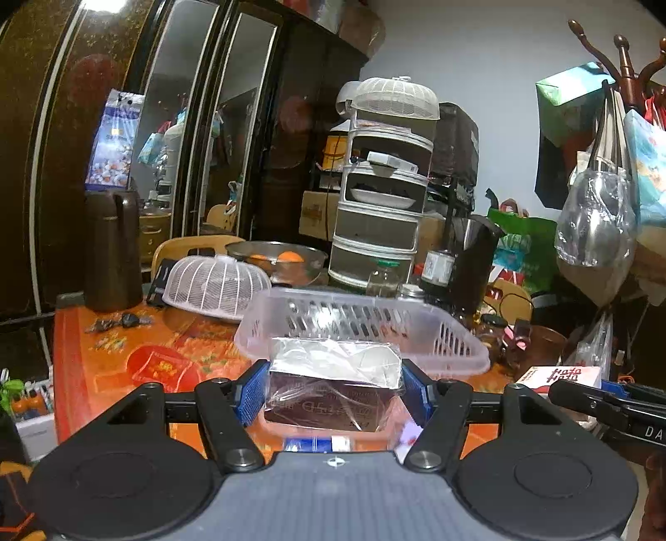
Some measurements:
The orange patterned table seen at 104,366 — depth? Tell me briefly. Somewhere near 37.2 cm.
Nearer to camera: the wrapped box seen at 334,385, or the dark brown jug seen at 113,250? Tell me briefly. the wrapped box
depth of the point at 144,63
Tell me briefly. The point at 144,63 sits about 72.2 cm away.
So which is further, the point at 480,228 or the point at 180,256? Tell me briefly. The point at 180,256 lies farther out.
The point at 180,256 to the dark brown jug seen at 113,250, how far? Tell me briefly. The distance is about 36.2 cm.
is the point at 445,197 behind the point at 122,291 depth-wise Yes.
